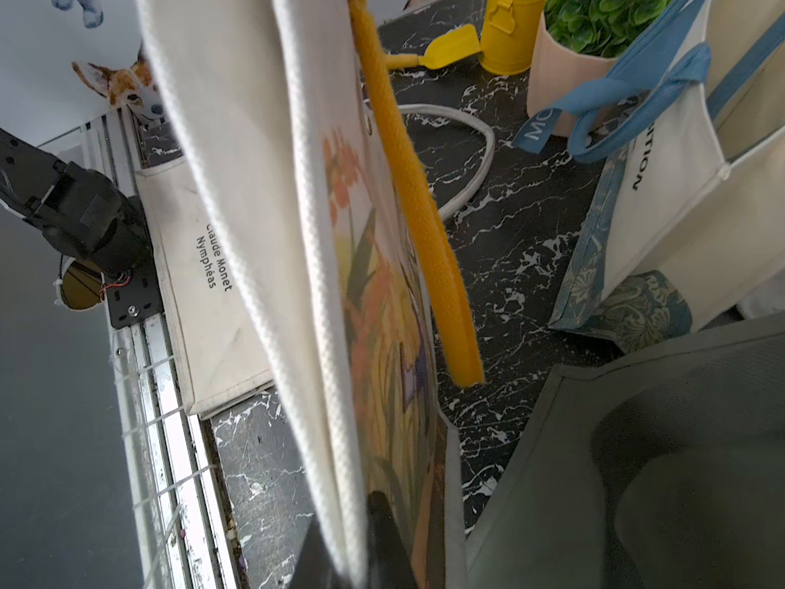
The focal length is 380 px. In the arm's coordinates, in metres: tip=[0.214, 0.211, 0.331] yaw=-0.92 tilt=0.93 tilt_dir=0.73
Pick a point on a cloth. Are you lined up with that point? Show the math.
Cloth: pixel (231, 133)
Going straight down, the gripper lands at: (377, 514)
Gap right in the image ~ -0.019 m
Gap up in the image ~ 0.053 m
Image right, in the arm's axes = (cos(yaw), sin(yaw)) = (cos(-0.92), sin(-0.92)) = (0.606, -0.796)
Image up, in the arm's axes = (-sin(yaw), cos(yaw)) = (0.796, 0.606)
Move = gap right * image right + gap up * image up = -0.019 * (0.606, -0.796) + 0.053 * (0.796, 0.606) = (0.031, 0.047) m
New position = tip + move = (0.214, 0.211) + (0.031, 0.047) = (0.245, 0.258) m
Distance to move = sqrt(0.031**2 + 0.047**2) = 0.056 m
Lined up (within 0.02 m)? 0.056 >= 0.02, so no
